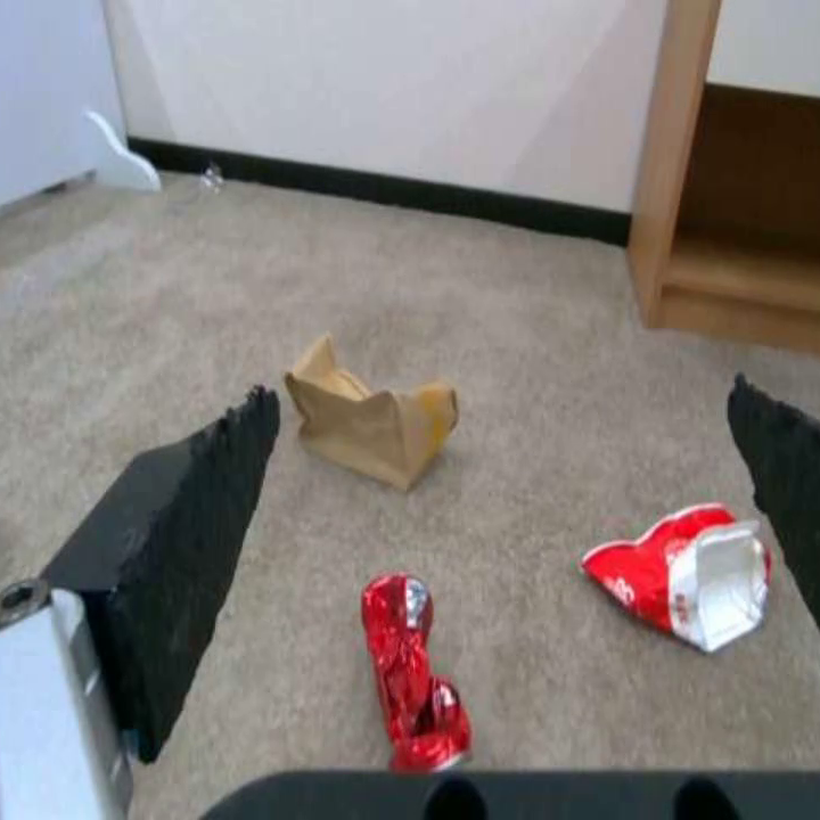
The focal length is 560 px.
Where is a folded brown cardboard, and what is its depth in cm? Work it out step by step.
Pixel: (371, 421)
Opposite edges: (283, 380), (443, 445)
Apparent span = √((443 − 283)² + (445 − 380)²) = 173 px
True span ≈ 16.8 cm
Depth = focal length × true span / apparent span = 560 × 16.8 / 173 = 54.4 cm
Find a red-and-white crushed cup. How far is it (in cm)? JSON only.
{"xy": [689, 575], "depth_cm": 44.4}
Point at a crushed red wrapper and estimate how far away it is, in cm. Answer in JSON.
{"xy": [412, 671], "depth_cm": 37.2}
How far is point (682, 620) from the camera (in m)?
0.456
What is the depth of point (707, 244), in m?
0.990
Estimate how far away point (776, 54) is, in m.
0.727
